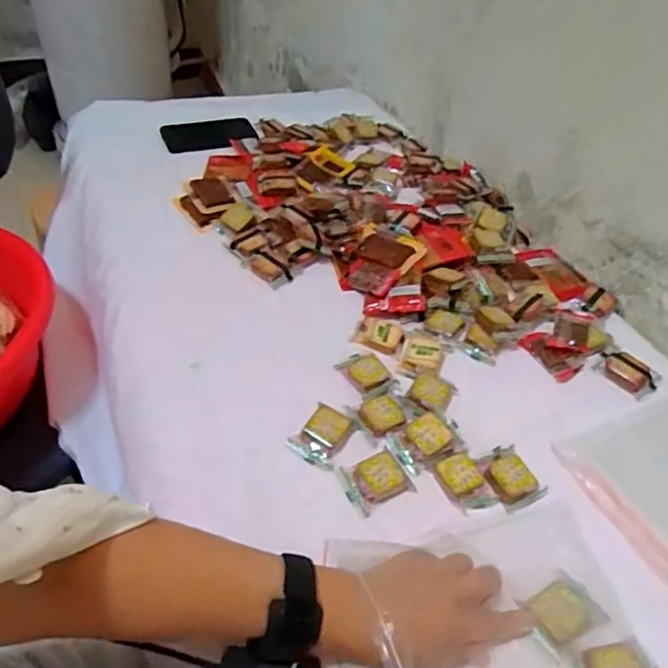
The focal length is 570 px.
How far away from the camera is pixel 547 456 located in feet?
1.87

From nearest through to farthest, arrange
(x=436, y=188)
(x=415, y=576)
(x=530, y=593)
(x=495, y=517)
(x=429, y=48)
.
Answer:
(x=415, y=576)
(x=530, y=593)
(x=495, y=517)
(x=436, y=188)
(x=429, y=48)

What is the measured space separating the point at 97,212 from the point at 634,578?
0.77 meters

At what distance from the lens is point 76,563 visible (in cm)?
32.9

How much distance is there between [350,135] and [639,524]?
2.472 feet

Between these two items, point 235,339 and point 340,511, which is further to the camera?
point 235,339

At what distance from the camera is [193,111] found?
1016mm

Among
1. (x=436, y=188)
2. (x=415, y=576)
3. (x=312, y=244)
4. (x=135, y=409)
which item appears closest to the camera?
(x=415, y=576)

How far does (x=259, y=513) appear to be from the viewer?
0.51 m

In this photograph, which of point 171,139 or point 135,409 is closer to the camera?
point 135,409

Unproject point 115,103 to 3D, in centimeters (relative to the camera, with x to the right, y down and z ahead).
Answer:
(-39.5, -41.4, 101.2)

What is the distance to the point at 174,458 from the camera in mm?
541

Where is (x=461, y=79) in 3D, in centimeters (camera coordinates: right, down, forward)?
(20.4, -41.2, 93.5)

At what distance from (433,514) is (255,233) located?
0.43 metres

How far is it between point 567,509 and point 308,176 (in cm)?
59.3

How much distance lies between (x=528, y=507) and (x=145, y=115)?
881 millimetres

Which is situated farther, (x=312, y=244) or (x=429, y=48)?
(x=429, y=48)

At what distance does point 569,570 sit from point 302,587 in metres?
0.25

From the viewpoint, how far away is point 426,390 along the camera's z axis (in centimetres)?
59.3

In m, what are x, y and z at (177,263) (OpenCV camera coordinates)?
(-0.209, -0.093, 0.751)

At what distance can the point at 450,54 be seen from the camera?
0.94 m

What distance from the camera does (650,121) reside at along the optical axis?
2.129 feet

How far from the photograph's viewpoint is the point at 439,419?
0.57m
